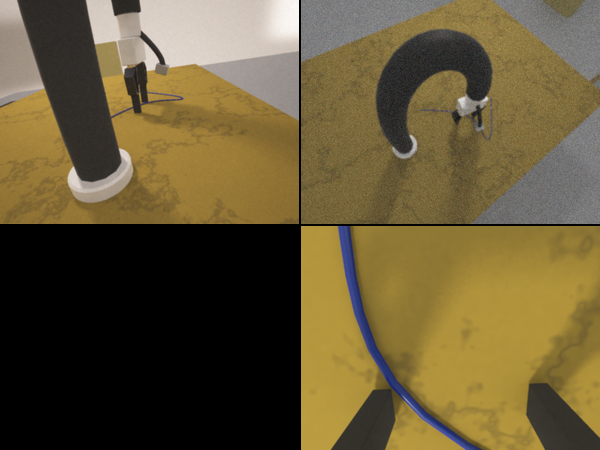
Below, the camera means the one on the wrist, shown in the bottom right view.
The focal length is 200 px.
pixel (464, 391) depth estimate (metres) ... 0.105
pixel (364, 436) depth estimate (metres) ... 0.073
pixel (502, 365) depth estimate (metres) ... 0.100
pixel (307, 248) depth estimate (metres) ... 0.082
pixel (491, 415) depth estimate (metres) ... 0.110
pixel (482, 330) depth estimate (metres) ... 0.094
pixel (482, 330)–pixel (307, 248) distance (metres) ... 0.080
viewer distance to pixel (333, 326) (metres) ... 0.093
